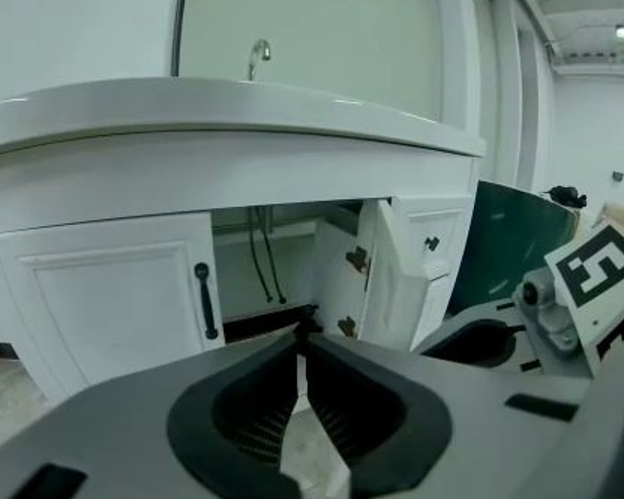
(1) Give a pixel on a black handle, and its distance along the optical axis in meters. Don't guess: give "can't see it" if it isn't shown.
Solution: (206, 300), 0.275 meters
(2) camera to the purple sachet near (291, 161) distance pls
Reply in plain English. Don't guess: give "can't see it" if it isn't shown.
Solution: can't see it
